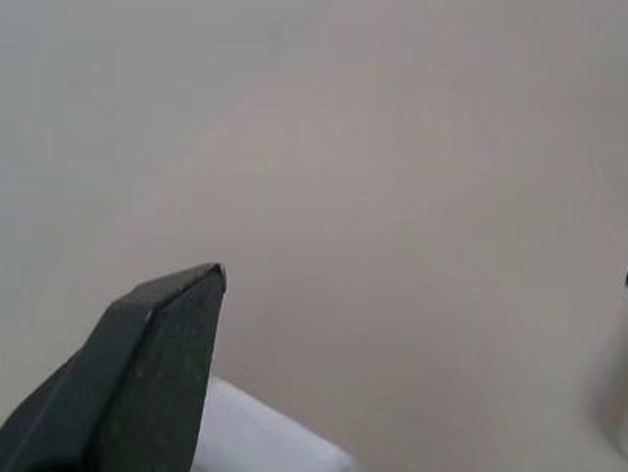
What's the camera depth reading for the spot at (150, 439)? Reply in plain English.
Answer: The spot at (150, 439) lies at roughly 7.2 centimeters from the camera.
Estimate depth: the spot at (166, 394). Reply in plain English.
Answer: The picture puts the spot at (166, 394) at a depth of 7.8 centimeters.
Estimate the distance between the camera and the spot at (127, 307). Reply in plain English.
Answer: Measured from the camera, the spot at (127, 307) is 7.8 centimeters away.
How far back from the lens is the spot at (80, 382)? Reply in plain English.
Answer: The spot at (80, 382) is at a depth of 6.6 centimeters.
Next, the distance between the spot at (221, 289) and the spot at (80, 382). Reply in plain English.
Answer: Straight-line distance, the spot at (221, 289) to the spot at (80, 382): 3.7 centimeters.
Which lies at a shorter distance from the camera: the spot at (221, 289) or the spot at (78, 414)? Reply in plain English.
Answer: Between the spot at (221, 289) and the spot at (78, 414), the one that comes first in depth is the spot at (78, 414).
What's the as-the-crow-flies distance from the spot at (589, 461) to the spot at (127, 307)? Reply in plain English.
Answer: The vector from the spot at (589, 461) to the spot at (127, 307) has a length of 13.1 centimeters.
